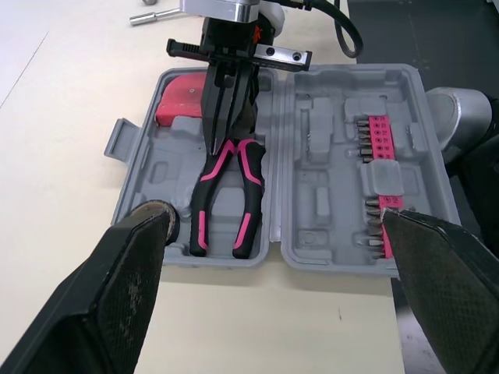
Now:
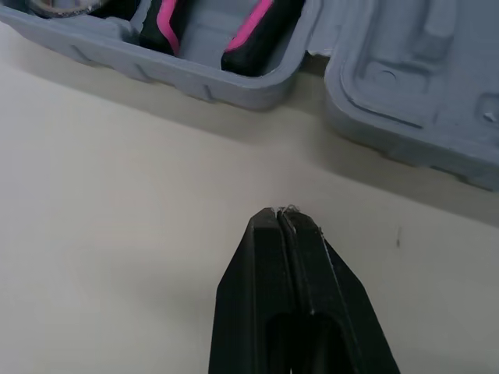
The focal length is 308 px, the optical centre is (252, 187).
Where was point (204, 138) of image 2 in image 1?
[233, 291]
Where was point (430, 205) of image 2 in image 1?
[349, 293]
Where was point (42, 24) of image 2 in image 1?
hidden
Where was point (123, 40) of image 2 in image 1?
[183, 255]
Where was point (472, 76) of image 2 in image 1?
[345, 228]
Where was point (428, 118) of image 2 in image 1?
[329, 259]
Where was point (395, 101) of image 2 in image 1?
[314, 254]
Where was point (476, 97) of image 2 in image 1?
[350, 238]
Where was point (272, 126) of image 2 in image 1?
[264, 275]
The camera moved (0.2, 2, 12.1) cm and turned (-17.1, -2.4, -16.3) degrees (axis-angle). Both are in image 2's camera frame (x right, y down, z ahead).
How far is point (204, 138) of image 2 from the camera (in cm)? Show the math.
Match in image 1: (233, 291)
Lens distortion: small
Corrected for the turn = (233, 291) rotated by (17.1, 2.4, 16.3) degrees = (232, 189)
Shift in y = 189 - 138 = 51 px
Pixels from centre = 189 - 187 = 2 px
Depth = (focal length * move down - pixels from centre * move ahead) / shift = (308 * 2 - 2 * 12.1) / 51 = (616 - 24.2) / 51 = 591.8 / 51 = 11.6 cm
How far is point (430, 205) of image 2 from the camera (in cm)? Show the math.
Match in image 1: (349, 293)
Lens distortion: small
Corrected for the turn = (349, 293) rotated by (17.1, 2.4, 16.3) degrees = (337, 222)
Shift in x = 337 - 430 = -93 px
Pixels from centre = 337 - 252 = 85 px
Depth = (focal length * move right - pixels from centre * move ahead) / shift = (308 * 0.2 - 85 * 12.1) / (-93) = (61.6 - 1028.5) / (-93) = -966.9 / (-93) = 10.4 cm
